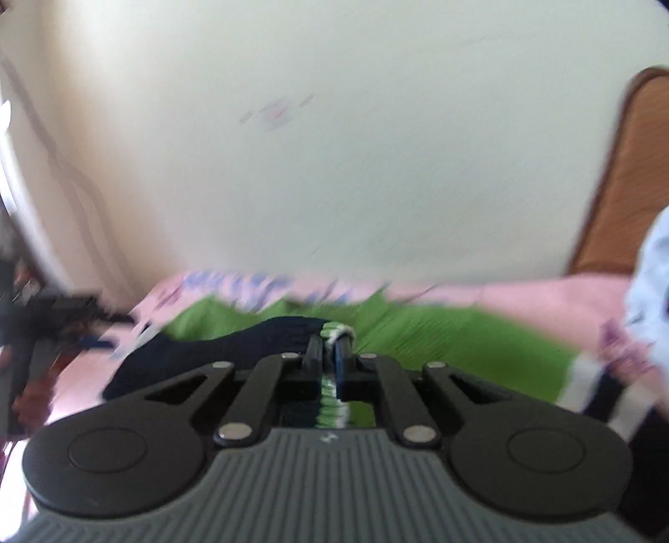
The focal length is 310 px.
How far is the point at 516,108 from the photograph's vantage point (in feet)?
0.661

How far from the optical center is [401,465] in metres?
0.047

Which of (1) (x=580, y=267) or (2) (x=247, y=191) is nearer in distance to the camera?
(1) (x=580, y=267)

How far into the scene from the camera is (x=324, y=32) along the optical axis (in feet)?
0.758

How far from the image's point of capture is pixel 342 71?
25.0 centimetres

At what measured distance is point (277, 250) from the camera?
0.416m

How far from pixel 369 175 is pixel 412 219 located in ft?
0.207

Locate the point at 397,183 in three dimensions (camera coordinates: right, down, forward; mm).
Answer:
(68, -87, 295)

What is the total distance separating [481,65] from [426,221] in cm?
16.5

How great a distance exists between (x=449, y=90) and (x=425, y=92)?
0.022m

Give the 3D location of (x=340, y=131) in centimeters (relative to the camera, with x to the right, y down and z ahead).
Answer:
(1.1, -13.9, 28.9)

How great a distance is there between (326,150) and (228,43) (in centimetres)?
17.7

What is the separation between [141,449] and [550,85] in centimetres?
31.6

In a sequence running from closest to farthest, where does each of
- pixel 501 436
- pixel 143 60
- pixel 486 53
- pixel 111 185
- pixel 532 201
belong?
1. pixel 501 436
2. pixel 486 53
3. pixel 532 201
4. pixel 143 60
5. pixel 111 185

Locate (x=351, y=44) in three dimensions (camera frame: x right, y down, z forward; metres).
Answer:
(0.021, -0.208, 0.230)

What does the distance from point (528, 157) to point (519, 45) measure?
0.332 feet

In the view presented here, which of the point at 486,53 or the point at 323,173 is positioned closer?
the point at 486,53

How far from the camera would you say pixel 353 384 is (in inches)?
3.66

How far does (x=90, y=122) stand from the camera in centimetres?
40.0

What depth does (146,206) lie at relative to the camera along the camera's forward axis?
456mm

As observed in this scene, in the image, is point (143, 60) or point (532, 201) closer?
point (532, 201)

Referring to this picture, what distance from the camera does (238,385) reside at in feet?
0.275

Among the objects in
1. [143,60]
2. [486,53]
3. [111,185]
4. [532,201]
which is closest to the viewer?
[486,53]
